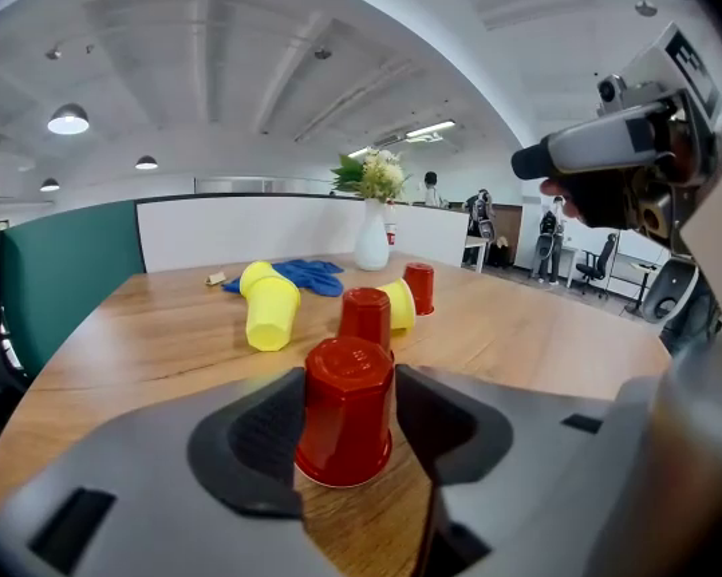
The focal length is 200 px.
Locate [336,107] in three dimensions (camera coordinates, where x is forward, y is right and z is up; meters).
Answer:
(3.196, -0.445, 3.707)

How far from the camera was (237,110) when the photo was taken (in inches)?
115.24

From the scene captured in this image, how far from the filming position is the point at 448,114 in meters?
3.098

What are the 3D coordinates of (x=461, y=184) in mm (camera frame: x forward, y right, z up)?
(4175, 2422, 2435)

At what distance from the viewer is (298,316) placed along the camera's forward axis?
0.301 m

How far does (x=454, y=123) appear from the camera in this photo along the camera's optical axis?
3.028m

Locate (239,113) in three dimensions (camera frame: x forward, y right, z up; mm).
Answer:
(3024, -2648, 3842)

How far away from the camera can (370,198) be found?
507mm

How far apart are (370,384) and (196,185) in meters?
5.805

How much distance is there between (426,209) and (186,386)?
1.152m

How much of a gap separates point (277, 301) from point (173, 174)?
5.786 m

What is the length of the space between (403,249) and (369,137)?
16.726ft

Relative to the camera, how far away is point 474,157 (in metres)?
3.770

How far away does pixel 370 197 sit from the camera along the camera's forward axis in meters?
0.503

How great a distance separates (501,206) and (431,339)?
491.1cm

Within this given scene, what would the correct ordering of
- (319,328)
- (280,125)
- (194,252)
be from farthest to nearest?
(280,125)
(194,252)
(319,328)

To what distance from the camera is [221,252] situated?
532mm

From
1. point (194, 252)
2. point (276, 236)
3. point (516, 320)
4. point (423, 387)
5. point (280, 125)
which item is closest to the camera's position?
point (423, 387)

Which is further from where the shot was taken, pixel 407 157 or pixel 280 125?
pixel 407 157

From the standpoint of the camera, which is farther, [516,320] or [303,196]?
[303,196]

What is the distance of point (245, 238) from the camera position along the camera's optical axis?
0.563 metres

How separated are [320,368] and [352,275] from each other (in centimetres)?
43.9

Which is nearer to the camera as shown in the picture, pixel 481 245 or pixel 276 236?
pixel 276 236
